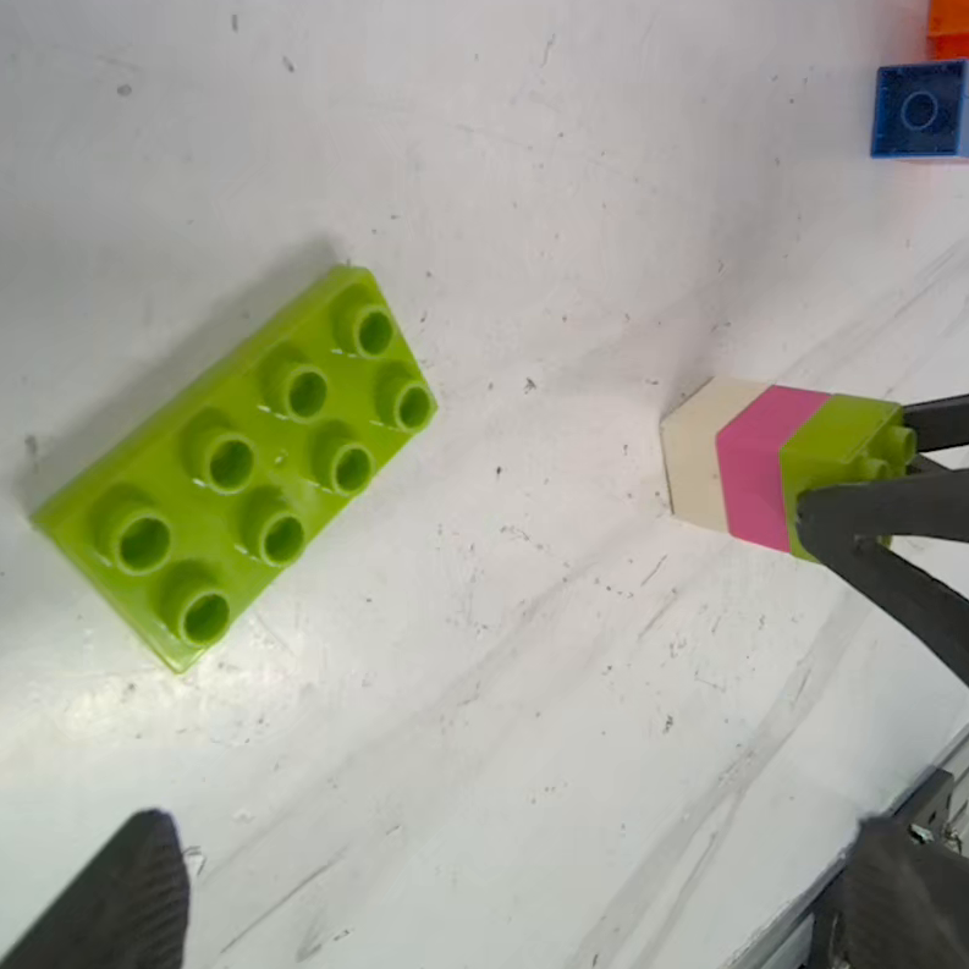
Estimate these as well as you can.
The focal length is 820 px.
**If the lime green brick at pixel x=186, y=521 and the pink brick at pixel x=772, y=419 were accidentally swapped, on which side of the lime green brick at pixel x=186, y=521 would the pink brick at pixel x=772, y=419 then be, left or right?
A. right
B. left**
B. left

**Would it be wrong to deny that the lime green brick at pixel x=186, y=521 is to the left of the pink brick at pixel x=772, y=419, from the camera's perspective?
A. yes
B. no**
A. yes

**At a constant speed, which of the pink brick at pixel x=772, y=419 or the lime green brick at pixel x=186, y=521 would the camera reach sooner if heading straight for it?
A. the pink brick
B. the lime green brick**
B. the lime green brick

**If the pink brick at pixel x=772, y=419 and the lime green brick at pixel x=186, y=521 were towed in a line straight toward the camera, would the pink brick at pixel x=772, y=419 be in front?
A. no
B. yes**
A. no

